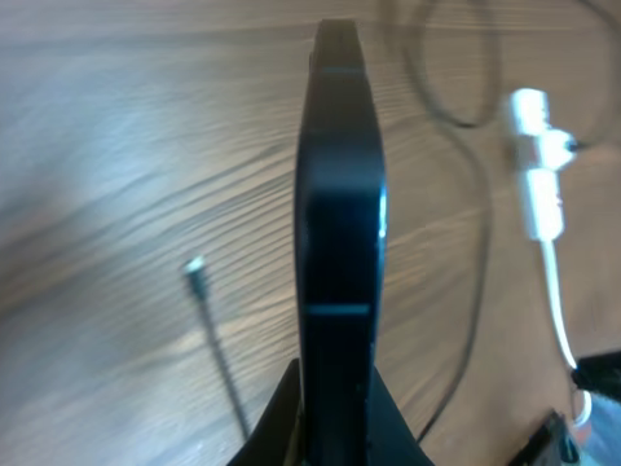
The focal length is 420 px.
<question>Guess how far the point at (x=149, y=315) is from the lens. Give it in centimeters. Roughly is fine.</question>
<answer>30 cm</answer>
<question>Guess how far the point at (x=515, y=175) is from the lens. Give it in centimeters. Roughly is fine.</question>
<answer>56 cm</answer>
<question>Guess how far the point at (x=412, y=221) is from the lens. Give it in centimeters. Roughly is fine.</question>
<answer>45 cm</answer>
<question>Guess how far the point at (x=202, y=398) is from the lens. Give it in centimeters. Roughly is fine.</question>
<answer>32 cm</answer>
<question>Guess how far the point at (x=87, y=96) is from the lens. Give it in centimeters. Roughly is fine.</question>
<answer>28 cm</answer>
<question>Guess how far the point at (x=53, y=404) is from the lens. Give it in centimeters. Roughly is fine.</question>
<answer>27 cm</answer>
